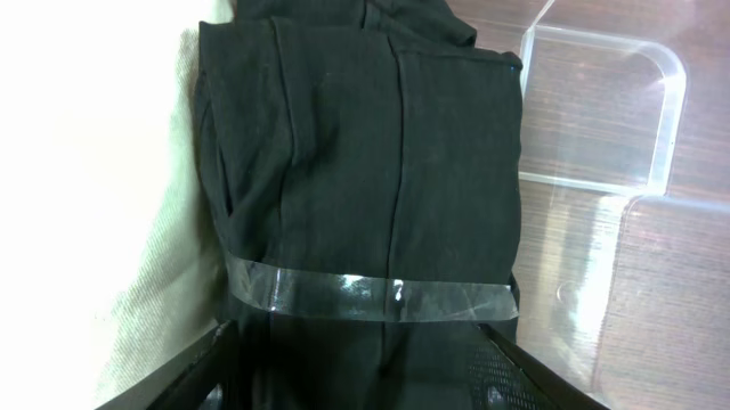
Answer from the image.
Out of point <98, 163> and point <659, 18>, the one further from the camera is point <659, 18>.
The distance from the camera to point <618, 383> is 19 cm.
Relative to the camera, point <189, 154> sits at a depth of 12 cm.
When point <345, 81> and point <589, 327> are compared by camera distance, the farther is point <589, 327>.
